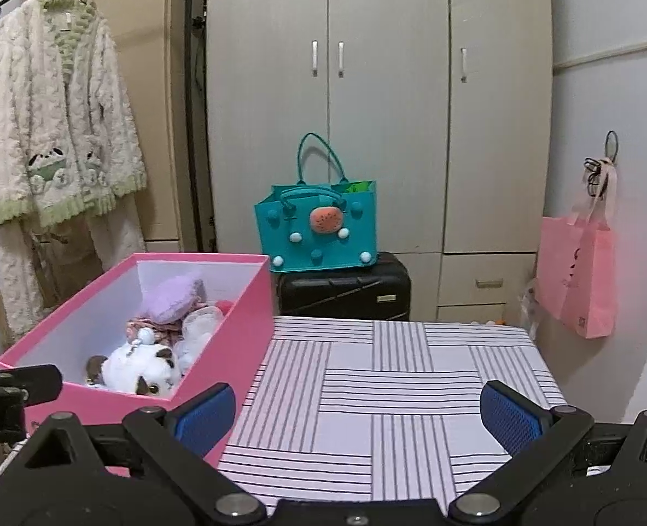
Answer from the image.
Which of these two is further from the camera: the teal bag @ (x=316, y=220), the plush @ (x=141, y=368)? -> the teal bag
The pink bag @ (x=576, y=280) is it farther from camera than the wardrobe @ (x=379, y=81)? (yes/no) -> no
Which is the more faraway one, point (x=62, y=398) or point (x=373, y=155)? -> point (x=373, y=155)
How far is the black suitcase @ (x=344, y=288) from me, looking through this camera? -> approximately 105.4 centimeters
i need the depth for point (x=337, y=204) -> approximately 101.3 centimeters
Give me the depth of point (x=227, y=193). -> approximately 119.2 centimeters
